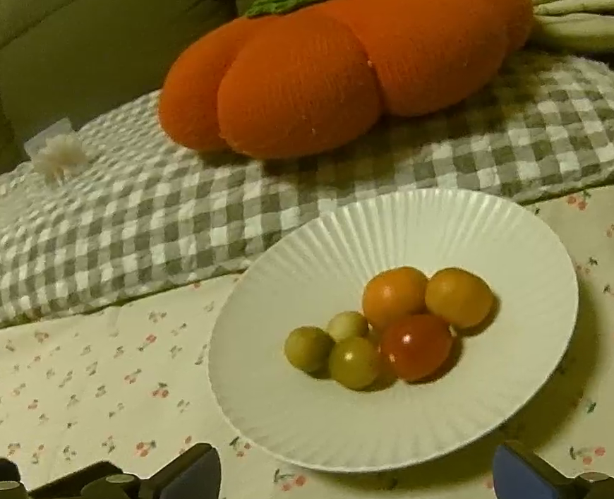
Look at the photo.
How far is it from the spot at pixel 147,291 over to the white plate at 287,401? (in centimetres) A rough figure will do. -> 22 centimeters.
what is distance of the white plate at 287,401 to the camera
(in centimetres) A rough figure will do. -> 27 centimeters.
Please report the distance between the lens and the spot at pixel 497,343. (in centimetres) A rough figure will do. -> 26 centimeters.
